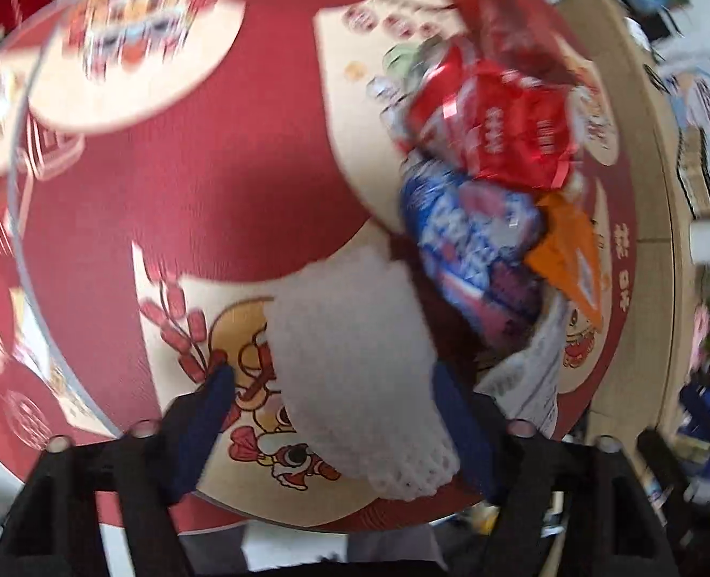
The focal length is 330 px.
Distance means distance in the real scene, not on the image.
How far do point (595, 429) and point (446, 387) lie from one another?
1004mm

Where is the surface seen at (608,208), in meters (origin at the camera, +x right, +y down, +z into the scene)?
(0.268, -0.079, 0.265)

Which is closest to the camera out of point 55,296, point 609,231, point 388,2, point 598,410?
point 55,296

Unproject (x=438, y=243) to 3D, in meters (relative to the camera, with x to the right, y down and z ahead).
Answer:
(0.039, -0.021, 0.152)

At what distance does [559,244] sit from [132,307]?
0.23 metres

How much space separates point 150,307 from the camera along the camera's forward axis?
133mm

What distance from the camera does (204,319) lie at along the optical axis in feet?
0.47

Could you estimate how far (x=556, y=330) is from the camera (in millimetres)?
170

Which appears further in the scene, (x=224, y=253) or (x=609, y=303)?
(x=609, y=303)

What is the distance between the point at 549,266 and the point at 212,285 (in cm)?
17.8

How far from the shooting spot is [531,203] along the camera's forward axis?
0.17 metres

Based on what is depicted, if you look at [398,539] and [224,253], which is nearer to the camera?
[224,253]

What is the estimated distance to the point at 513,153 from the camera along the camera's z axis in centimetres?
14.7

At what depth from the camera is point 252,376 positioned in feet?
0.50

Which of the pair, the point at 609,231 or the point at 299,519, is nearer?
the point at 299,519

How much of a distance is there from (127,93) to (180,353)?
138 mm

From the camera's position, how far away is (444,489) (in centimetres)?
20.3

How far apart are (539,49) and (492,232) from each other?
0.519ft

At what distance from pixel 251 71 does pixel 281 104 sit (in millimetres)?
26

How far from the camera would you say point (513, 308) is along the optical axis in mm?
180

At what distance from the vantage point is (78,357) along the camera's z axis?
0.12 m

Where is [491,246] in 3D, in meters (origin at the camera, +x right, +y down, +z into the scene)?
(0.076, -0.022, 0.172)

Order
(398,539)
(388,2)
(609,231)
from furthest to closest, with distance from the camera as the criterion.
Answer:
(398,539), (609,231), (388,2)
